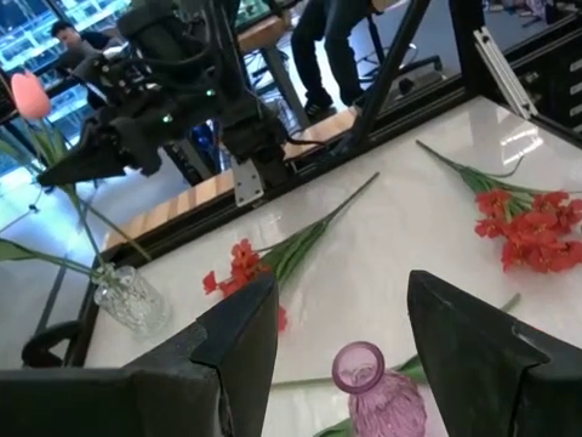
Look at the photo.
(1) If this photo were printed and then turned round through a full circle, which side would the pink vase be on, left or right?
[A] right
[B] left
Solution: A
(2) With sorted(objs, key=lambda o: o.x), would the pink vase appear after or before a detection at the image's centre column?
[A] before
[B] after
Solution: B
